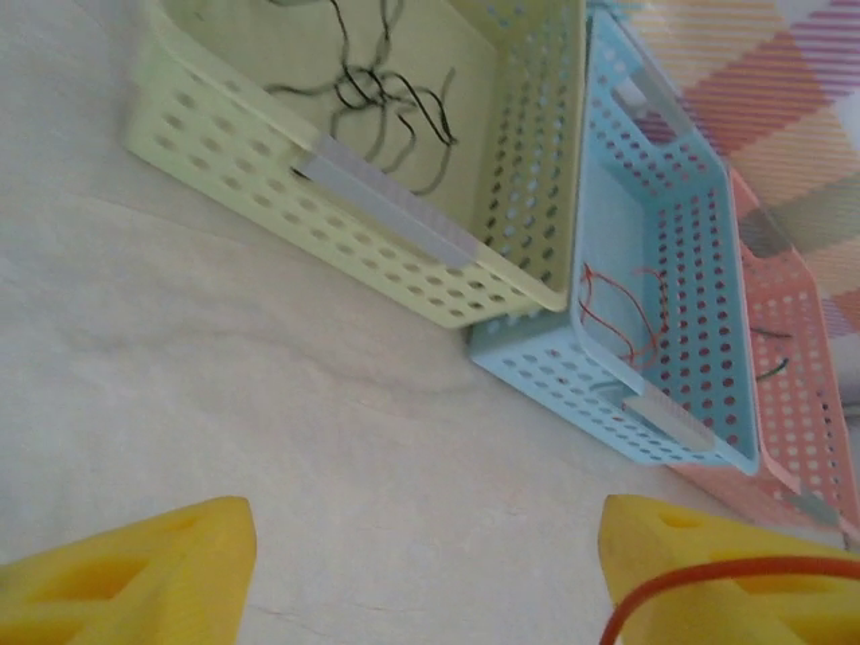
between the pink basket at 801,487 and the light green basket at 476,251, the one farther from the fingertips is the pink basket.
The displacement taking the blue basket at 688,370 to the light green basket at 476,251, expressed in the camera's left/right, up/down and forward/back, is 18.8 centimeters left, 6.6 centimeters up and 19.5 centimeters back.
